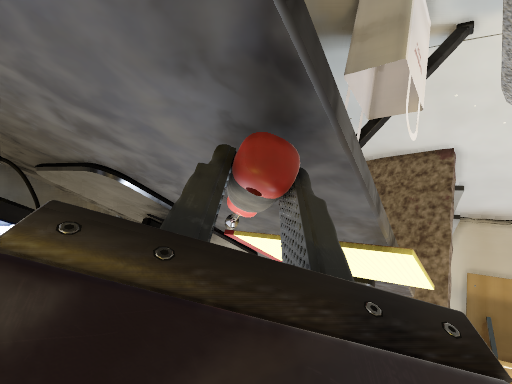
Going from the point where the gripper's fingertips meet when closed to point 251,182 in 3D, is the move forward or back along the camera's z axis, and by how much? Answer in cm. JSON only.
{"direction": "back", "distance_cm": 4.2}

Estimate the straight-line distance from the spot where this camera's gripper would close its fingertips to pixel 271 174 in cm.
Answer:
4.4

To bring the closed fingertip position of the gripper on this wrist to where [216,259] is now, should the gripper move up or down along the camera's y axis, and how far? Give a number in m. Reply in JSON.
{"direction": "down", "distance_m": 0.027}

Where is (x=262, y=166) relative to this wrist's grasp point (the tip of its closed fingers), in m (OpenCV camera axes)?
(0.002, -0.001, -0.044)

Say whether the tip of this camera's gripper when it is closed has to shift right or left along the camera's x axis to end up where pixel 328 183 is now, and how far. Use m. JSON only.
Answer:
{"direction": "right", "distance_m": 0.059}

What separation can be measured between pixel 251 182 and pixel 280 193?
1.5cm

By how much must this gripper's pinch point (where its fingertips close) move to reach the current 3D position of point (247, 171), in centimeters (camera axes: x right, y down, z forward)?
(-0.5, 0.1, -4.3)

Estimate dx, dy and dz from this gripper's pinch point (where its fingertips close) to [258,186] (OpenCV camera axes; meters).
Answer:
(0.000, 0.008, -0.041)

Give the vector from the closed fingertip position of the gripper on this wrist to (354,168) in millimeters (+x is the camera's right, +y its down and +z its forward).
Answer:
(70, -6, 37)

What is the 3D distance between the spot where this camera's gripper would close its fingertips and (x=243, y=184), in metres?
0.038

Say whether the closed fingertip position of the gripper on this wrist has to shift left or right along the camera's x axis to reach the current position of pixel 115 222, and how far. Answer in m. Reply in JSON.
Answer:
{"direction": "left", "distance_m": 0.034}

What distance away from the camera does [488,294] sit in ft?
5.527

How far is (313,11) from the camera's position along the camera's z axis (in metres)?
0.914

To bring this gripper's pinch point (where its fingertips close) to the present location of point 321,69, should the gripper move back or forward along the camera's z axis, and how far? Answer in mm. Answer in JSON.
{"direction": "back", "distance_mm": 31}

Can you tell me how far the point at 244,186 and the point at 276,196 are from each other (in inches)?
0.65

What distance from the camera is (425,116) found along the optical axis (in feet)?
3.919

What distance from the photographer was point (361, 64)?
697 mm

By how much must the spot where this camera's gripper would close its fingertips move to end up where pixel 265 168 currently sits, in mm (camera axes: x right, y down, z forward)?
(3, 0, -44)

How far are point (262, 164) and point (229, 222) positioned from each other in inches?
8.00

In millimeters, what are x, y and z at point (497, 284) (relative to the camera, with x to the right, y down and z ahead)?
(1333, 511, 1685)
